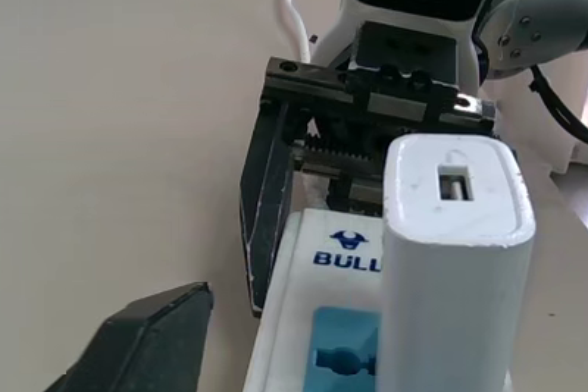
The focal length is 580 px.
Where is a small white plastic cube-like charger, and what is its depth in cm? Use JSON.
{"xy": [457, 206], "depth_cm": 9.2}
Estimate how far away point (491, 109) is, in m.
0.190
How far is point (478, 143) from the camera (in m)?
0.109
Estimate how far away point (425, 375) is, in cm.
9.8
